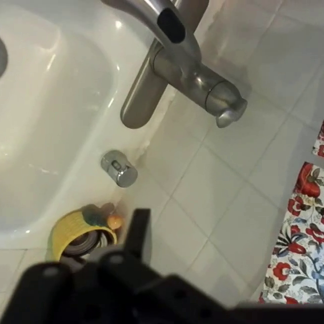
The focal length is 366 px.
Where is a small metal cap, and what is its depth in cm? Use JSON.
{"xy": [120, 169], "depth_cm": 62.6}
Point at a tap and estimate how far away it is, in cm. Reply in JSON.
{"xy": [187, 80], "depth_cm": 51.1}
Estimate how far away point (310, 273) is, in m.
0.407
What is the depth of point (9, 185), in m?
0.725
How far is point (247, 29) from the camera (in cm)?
56.5
